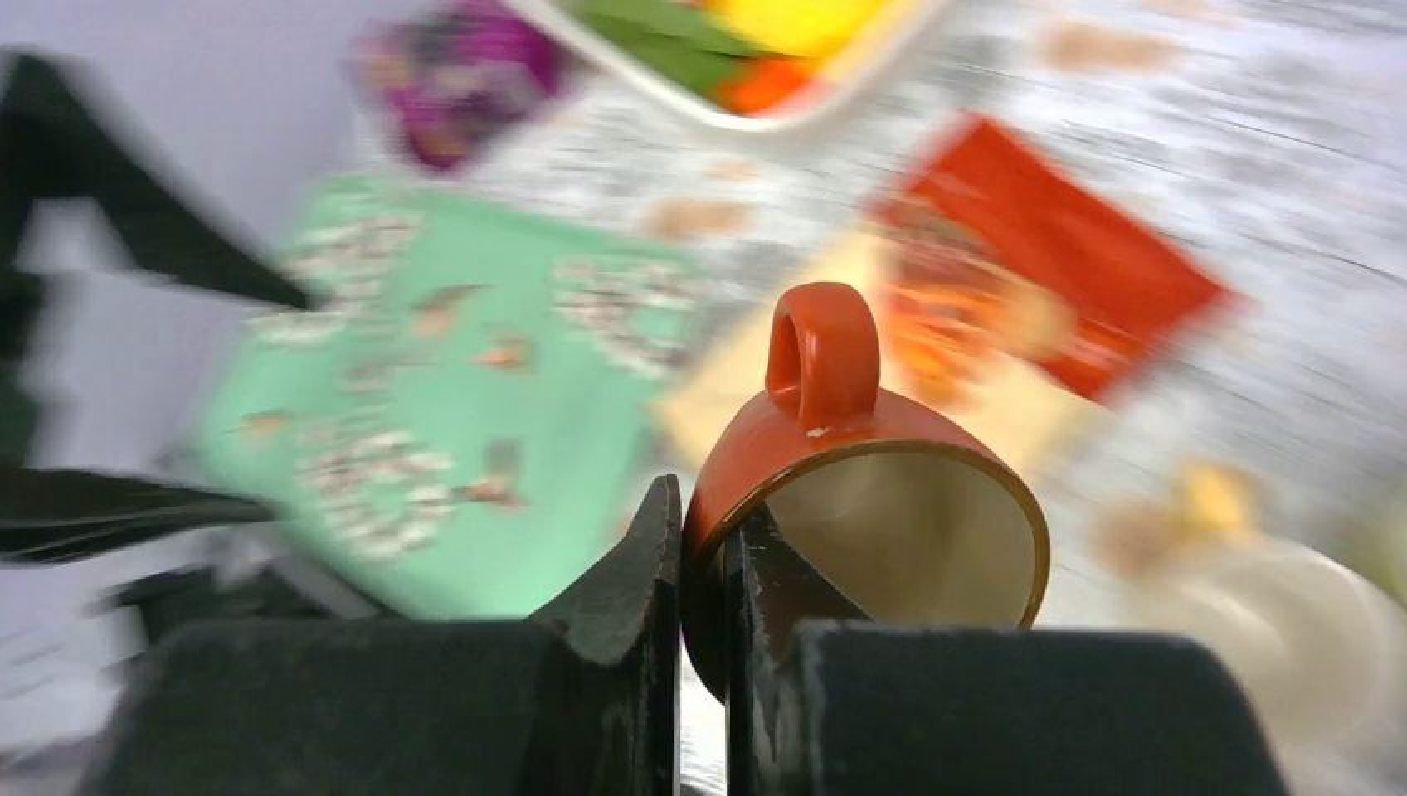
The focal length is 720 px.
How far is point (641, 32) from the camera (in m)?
0.507
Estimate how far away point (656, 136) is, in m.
0.563
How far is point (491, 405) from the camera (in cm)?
54.8
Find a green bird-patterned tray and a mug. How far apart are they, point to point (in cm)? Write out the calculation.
Green bird-patterned tray: pixel (427, 415), depth ~ 56.9 cm
Mug: pixel (906, 513), depth ~ 14.9 cm
Gap in the image plane ~ 26.6 cm
Depth gap = 56.9 - 14.9 = 42.0 cm
Straight-line distance = sqrt(gap in the image plane**2 + depth gap**2) = sqrt(26.6**2 + 42.0**2) = 49.7 cm
